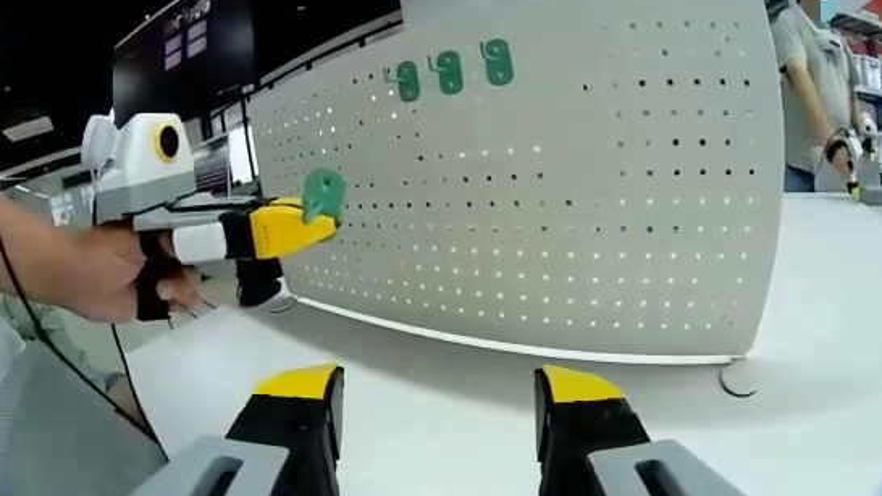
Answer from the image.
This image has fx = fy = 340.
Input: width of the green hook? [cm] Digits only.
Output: 2.4
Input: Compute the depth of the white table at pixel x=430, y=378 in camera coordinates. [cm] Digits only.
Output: 34.8
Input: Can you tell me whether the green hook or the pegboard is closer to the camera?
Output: green hook
